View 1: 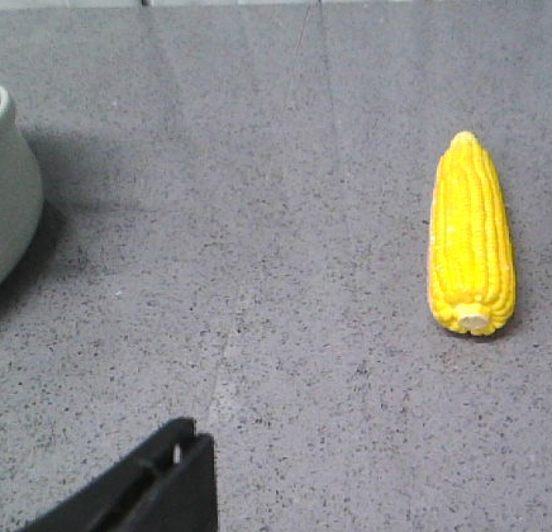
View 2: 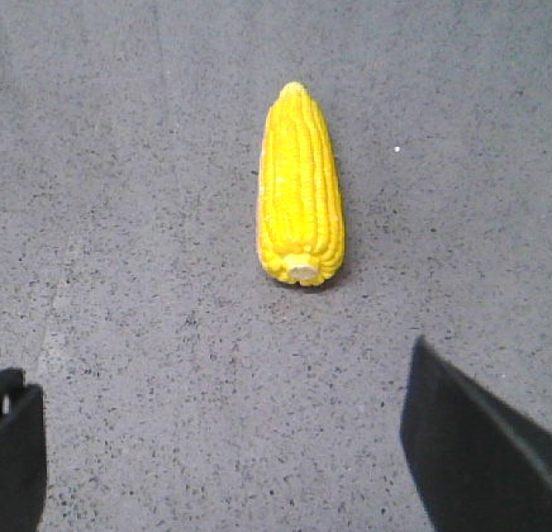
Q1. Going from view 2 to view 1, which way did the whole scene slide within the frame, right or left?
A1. right

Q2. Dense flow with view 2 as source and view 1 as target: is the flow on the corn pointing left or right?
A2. right

